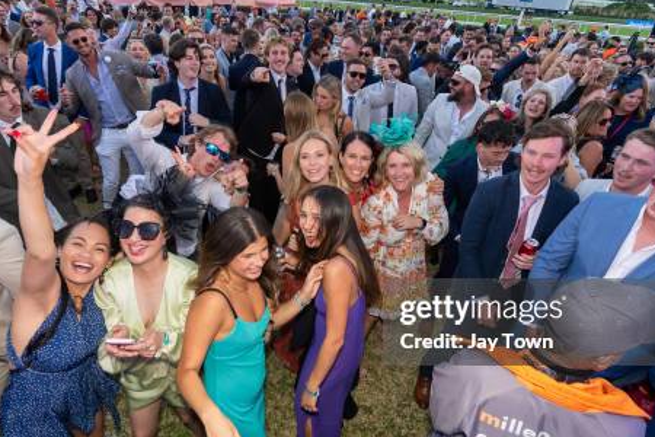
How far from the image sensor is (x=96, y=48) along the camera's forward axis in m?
5.59

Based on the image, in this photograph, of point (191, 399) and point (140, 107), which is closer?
point (191, 399)

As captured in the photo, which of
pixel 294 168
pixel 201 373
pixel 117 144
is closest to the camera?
pixel 201 373

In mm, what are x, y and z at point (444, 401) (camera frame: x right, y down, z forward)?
(424, 668, 1635)

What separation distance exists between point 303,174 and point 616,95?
4.69 m

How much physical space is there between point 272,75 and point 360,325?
14.2 feet

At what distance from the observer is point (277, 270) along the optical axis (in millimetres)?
2894

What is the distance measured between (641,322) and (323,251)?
64.8 inches

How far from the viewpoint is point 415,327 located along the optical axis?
4.33 m

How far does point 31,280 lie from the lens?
1.91 meters

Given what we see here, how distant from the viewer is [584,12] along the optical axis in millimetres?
60578

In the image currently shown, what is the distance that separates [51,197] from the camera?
3.94m

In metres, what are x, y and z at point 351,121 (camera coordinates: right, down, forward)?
(0.30, -1.26, 5.81)

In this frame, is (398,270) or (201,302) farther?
(398,270)

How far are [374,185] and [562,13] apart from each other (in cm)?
6306

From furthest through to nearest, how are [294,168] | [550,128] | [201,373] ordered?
[294,168] → [550,128] → [201,373]

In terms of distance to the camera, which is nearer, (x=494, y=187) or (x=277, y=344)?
(x=494, y=187)

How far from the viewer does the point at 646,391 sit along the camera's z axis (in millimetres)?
2339

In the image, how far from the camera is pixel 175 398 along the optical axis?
9.26 ft

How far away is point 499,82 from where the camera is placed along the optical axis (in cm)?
815

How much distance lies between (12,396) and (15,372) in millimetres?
119

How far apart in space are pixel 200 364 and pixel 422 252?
244 centimetres

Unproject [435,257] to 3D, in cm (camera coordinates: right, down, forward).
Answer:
(145, 52, 604)
